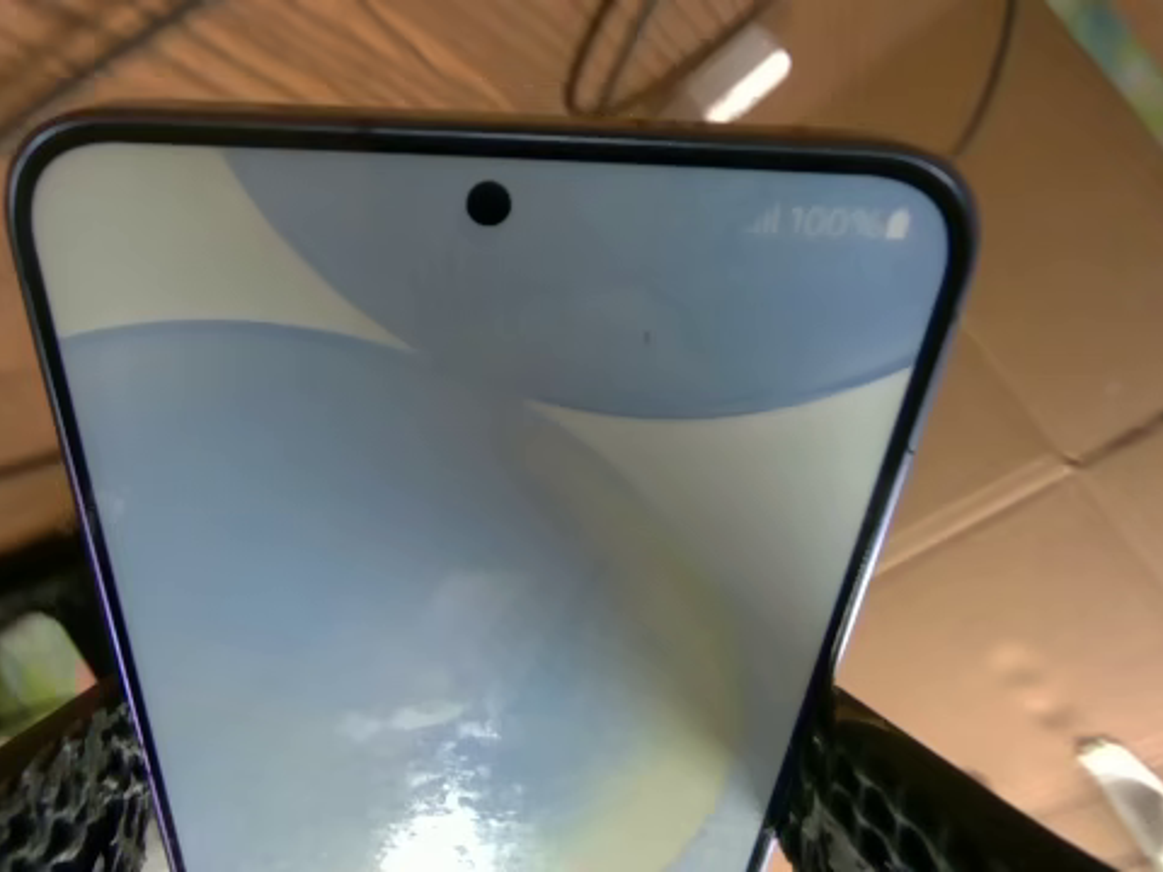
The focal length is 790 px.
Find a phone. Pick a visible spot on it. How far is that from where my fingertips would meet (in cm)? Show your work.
Where the fingertips would meet: pixel (476, 716), depth ≈ 9.5 cm
Phone: pixel (490, 371), depth ≈ 6.7 cm
Ahead = object depth - fingertip depth = 6.7 - 9.5 = -2.8 cm
Right of the fingertips ≈ 0.1 cm
Down from the fingertips ≈ -3.9 cm
Distance = sqrt(ahead^2 + right^2 + down^2) = sqrt((-2.8)^2 + 0.1^2 + (-3.9)^2) = 4.8 cm
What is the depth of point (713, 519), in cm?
7.3
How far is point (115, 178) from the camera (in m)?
0.06
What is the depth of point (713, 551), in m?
0.07
